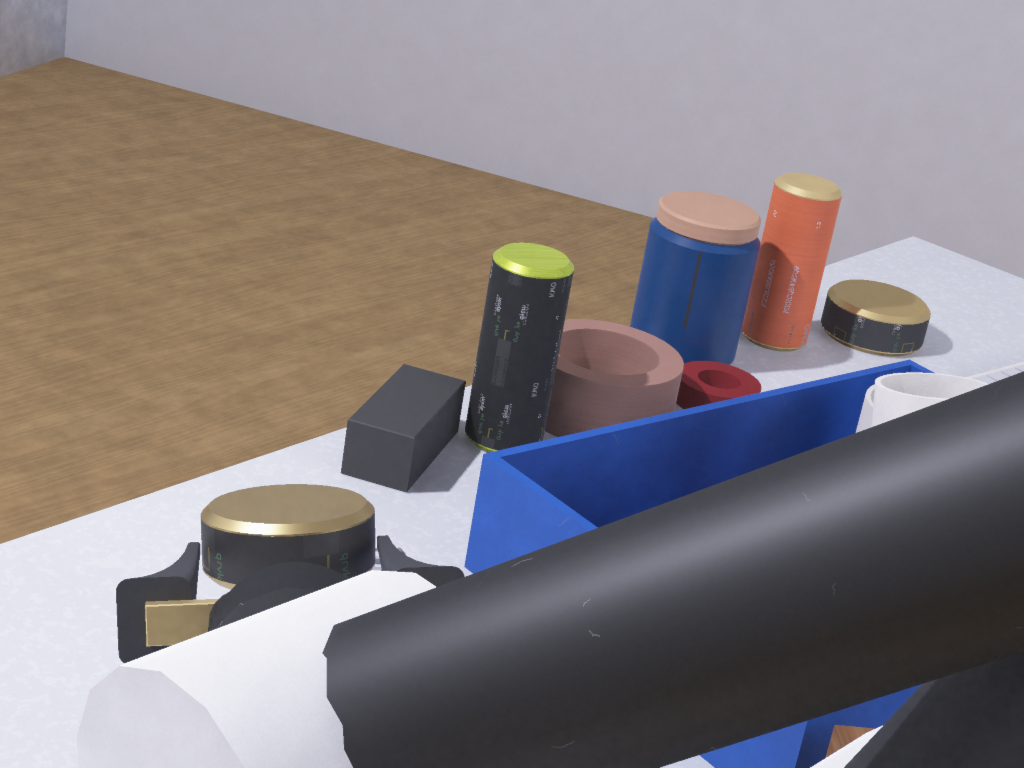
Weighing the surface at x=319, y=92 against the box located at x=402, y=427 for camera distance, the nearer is the box located at x=402, y=427.
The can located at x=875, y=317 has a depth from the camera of 57.8 inches.
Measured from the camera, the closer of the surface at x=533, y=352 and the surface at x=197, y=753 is the surface at x=197, y=753.
